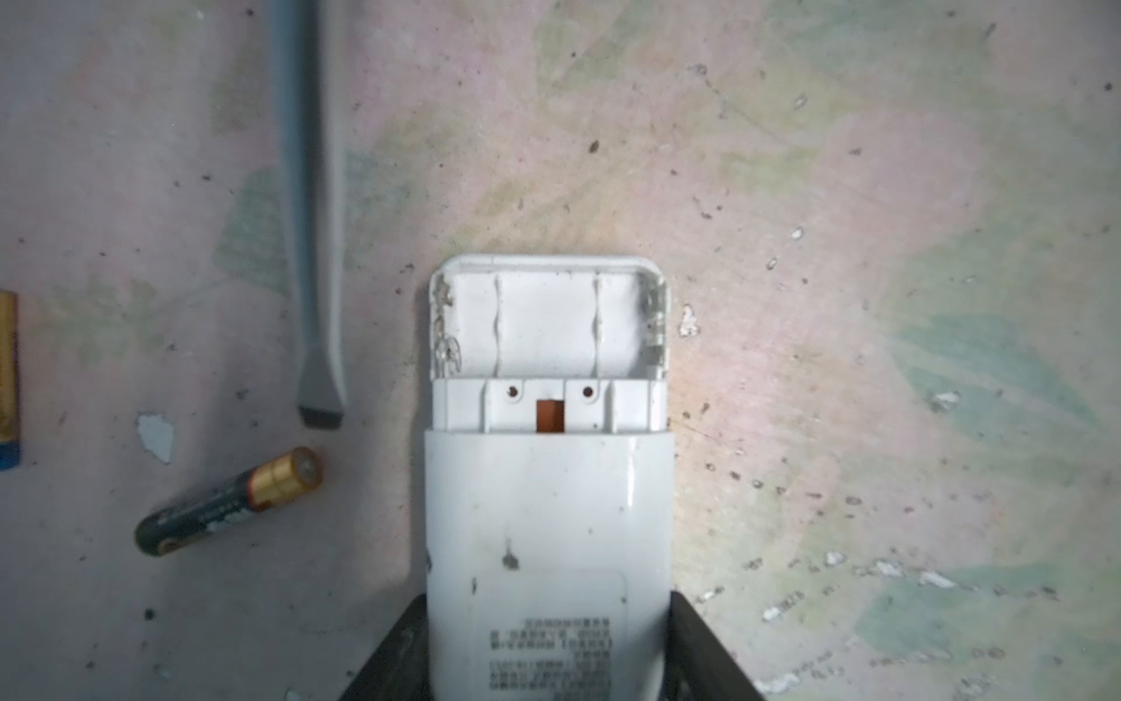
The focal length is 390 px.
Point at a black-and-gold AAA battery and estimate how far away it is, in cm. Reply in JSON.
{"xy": [228, 501], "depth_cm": 9.3}
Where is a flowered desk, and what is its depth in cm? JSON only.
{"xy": [850, 304], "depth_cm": 9.3}
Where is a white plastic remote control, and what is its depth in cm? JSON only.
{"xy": [546, 516], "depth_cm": 8.2}
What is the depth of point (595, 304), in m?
0.092
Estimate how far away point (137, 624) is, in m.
0.106
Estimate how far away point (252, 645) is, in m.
0.105
